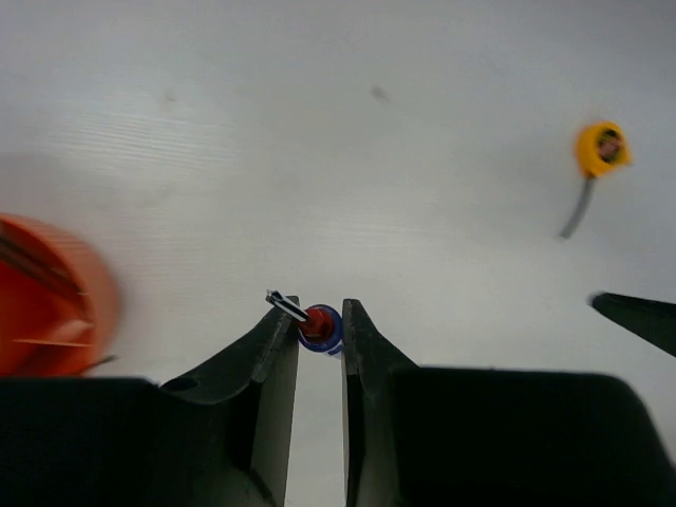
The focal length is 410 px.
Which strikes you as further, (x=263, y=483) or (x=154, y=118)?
(x=154, y=118)

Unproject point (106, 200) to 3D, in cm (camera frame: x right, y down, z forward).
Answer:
(-18.7, -4.9, 33.6)

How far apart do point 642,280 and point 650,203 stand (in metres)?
0.096

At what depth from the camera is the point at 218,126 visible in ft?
1.173

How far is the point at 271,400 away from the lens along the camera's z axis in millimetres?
85

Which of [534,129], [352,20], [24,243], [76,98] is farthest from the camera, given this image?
[534,129]

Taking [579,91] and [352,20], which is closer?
[352,20]

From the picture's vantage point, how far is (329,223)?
390 mm

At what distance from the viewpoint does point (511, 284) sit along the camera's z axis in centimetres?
45.3

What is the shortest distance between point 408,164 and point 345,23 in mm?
143

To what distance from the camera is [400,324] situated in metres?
0.417

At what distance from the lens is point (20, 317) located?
0.830 ft

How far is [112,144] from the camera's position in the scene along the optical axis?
0.335 metres

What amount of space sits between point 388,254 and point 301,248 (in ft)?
0.286

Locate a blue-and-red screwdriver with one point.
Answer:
(318, 329)

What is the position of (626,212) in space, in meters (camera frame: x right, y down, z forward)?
(0.355, -0.057, 0.494)

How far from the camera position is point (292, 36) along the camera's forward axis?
1.216 feet

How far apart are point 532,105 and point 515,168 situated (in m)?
0.073
